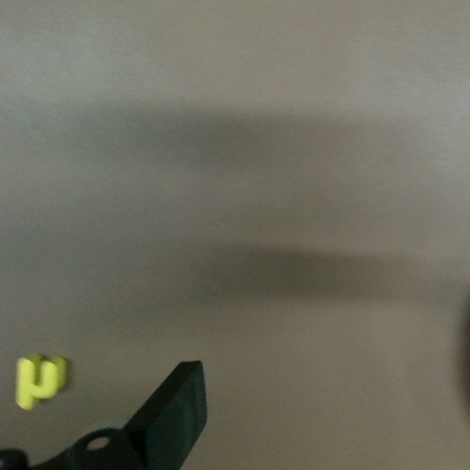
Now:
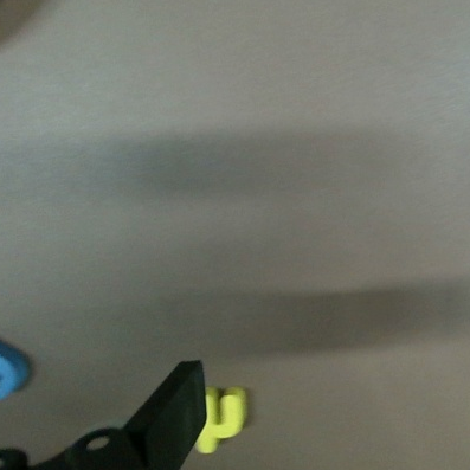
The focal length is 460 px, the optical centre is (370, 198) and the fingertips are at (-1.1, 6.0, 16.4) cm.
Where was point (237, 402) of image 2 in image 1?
[54, 369]
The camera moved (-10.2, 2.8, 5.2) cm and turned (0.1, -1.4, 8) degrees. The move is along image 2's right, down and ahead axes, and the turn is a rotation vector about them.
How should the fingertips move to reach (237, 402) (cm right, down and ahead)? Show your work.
Same point in image 1: (54, 369)
Lens distortion: small
Without the rotation = (54, 369) rotated by (-0.1, 1.4, -8) degrees = (96, 408)
Disparity in x = 96 - 237 = -141 px
Pixels from centre = 96 - 370 = -274 px
Depth = (focal length · move right - pixels from centre · move ahead) / disparity = (460 · (-10.2) - (-274) · 5.2) / (-141) = (-4692 - (-1424.8)) / (-141) = -3267.2 / (-141) = 23.2 cm
Right of the camera = (x - centre x) · depth / focal length = (237 - 370) · 23.2 / 460 = -6.7 cm
Down from the camera = (y - centre y) · depth / focal length = (402 - 198) · 23.2 / 460 = 10.3 cm
From the fingertips = (right, down, depth) - fingertips = (-6.7, 10.3, 23.2) - (-1.1, 6.0, 16.4) = (-5.6, 4.3, 6.8) cm
Would the fingertips close on that exact spot? no
